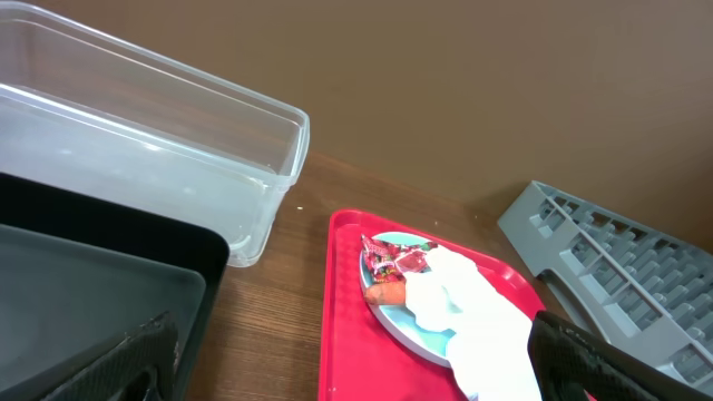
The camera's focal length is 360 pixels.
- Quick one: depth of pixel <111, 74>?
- 400 millimeters
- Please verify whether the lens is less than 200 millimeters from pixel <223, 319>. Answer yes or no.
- no
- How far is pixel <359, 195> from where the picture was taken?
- 548 millimeters
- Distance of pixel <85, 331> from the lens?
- 230 millimeters
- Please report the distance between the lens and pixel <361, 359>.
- 299 millimeters
